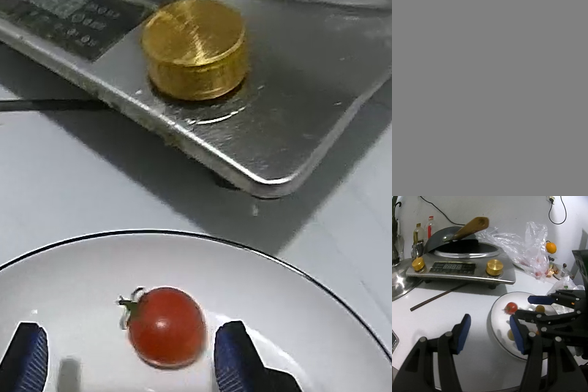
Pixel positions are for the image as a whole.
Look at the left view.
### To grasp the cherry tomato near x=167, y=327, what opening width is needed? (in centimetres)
around 2.7 cm

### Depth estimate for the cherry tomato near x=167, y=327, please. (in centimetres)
around 14.7 cm

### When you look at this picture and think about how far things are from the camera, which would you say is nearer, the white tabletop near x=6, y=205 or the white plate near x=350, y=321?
the white plate

